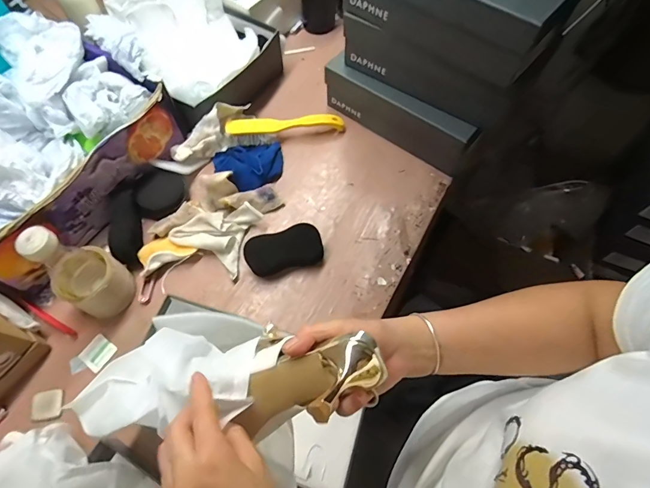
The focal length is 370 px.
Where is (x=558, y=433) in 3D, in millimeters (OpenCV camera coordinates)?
(150, 123, 248)

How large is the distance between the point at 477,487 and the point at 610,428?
0.141 metres

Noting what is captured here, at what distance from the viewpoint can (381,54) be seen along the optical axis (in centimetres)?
62.0

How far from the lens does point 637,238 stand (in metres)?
0.858

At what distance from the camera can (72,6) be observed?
700 millimetres

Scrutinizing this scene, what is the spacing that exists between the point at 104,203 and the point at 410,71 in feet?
1.812

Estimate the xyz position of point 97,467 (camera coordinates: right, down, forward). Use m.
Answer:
(-0.270, 0.265, 0.430)

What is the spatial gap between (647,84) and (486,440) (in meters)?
0.989

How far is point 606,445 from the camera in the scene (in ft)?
0.722

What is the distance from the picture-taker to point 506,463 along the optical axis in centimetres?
27.1

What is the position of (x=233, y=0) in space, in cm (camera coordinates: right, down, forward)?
(-18.6, -49.2, 74.7)

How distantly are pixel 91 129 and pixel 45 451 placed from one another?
45.7 centimetres

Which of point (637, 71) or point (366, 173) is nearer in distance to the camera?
point (366, 173)

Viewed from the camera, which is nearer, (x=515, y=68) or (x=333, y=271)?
(x=515, y=68)

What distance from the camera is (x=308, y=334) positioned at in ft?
1.071

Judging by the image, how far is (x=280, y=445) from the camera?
39.4 cm

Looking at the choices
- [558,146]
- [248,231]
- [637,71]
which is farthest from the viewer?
[558,146]

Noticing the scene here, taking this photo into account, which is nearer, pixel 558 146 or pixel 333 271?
pixel 333 271

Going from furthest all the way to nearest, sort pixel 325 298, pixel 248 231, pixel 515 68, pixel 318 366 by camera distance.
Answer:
pixel 248 231
pixel 325 298
pixel 515 68
pixel 318 366

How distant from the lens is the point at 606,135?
103.2cm

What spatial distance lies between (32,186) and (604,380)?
712 mm

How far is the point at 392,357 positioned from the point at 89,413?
34.2 centimetres

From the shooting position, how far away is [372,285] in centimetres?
59.9
